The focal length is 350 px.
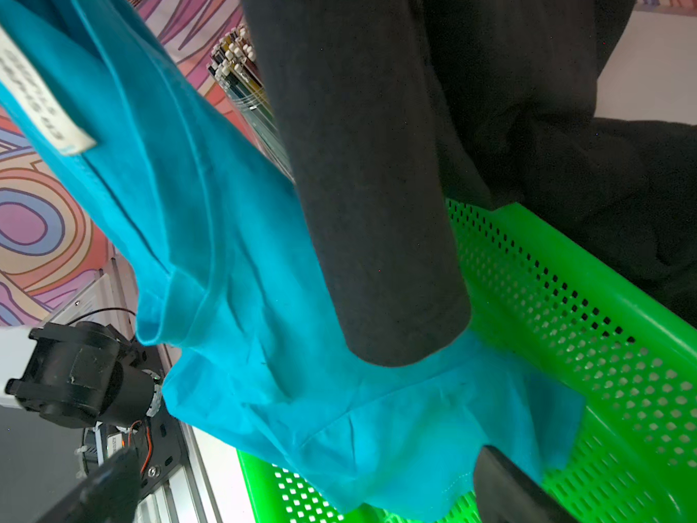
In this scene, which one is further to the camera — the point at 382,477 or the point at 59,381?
the point at 59,381

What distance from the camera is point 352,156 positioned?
0.084 meters

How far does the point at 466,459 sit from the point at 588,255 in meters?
0.141

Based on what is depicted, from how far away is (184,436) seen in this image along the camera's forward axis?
37.2cm

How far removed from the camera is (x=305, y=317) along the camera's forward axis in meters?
0.142

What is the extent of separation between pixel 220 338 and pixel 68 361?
0.904ft

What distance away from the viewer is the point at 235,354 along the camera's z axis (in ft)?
0.469

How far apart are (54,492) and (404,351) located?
52.4cm

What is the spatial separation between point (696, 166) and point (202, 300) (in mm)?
349

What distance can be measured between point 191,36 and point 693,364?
2.084 ft

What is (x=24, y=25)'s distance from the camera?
0.278 feet

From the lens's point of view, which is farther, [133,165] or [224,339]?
[224,339]

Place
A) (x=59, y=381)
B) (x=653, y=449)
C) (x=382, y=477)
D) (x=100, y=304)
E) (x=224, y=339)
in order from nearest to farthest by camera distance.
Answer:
(x=224, y=339)
(x=382, y=477)
(x=653, y=449)
(x=59, y=381)
(x=100, y=304)

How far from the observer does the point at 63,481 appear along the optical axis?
1.280 ft

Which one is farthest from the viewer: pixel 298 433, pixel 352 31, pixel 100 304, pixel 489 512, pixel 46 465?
pixel 100 304

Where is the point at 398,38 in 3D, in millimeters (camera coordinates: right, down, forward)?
(10, -45, 78)

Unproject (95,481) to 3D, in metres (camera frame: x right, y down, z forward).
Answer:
(-0.055, 0.044, 0.068)

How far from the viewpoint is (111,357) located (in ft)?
1.091

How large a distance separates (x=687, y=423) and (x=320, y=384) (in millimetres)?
211

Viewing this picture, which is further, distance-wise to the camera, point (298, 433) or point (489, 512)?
point (298, 433)

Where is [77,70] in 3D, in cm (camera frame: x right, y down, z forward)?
(-7.9, -5.1, 9.2)

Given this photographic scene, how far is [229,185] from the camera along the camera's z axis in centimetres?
11.8

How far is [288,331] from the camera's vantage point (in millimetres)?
143
